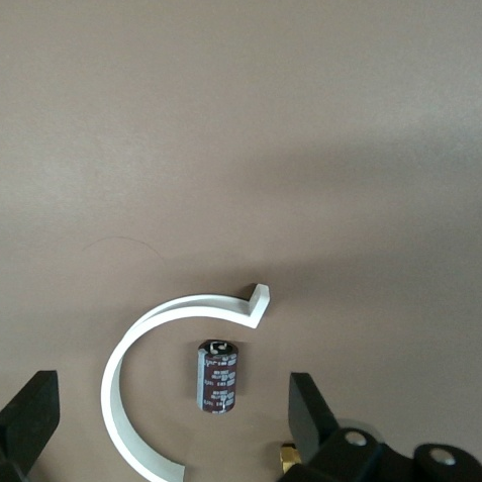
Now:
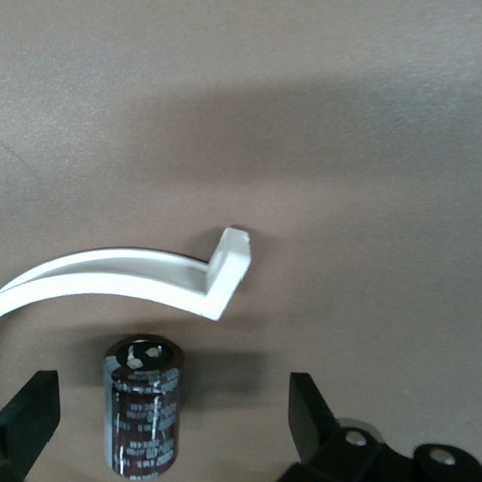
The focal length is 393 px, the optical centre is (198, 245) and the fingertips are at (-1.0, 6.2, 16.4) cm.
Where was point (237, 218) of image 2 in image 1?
[263, 278]
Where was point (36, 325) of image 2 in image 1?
[159, 336]
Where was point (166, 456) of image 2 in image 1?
[230, 401]
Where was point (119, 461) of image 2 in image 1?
[206, 403]
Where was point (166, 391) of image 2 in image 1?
[231, 364]
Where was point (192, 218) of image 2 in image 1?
[240, 279]
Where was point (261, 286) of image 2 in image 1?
[278, 312]
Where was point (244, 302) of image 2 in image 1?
[268, 320]
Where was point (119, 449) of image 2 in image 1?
[207, 396]
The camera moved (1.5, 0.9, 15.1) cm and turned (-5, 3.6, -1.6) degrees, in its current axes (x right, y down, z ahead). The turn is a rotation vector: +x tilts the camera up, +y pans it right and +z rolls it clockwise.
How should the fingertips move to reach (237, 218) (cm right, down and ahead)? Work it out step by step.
Match in image 1: (263, 278)
Lens distortion: small, but the parallax is too slight for a reliable depth
Estimated depth ≈ 14.5 cm
Right of the camera = (x - centre x) · depth / focal length = (237 - 198) · 14.5 / 393 = 1.4 cm
Down from the camera = (y - centre y) · depth / focal length = (218 - 245) · 14.5 / 393 = -1.0 cm
From the fingertips = (right, down, depth) - fingertips = (1.4, -1.0, 14.5) - (-1.0, 6.2, 16.4) = (2.4, -7.2, -1.9) cm
If I closed now, would that point be between the fingertips? no
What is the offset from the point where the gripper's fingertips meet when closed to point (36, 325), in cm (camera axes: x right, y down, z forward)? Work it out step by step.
Match in image 1: (159, 336)
Lens distortion: small
Corrected for the turn = (159, 336) rotated by (5, -3.6, 1.6) degrees = (133, 300)
Disparity in x = 133 - 36 = 97 px
Pixels from centre = 133 - 198 = -65 px
Depth = (focal length · move right - pixels from centre · move ahead) / disparity = (393 · 1.5 - (-65) · 15.1) / 97 = (589.5 - (-981.5)) / 97 = 1571 / 97 = 16.2 cm
Right of the camera = (x - centre x) · depth / focal length = (36 - 198) · 16.2 / 393 = -6.7 cm
Down from the camera = (y - centre y) · depth / focal length = (325 - 245) · 16.2 / 393 = 3.3 cm
From the fingertips = (right, down, depth) - fingertips = (-6.7, 3.3, 16.2) - (-1.0, 6.2, 16.4) = (-5.7, -2.9, -0.2) cm
If I closed now, would that point be between the fingertips? no
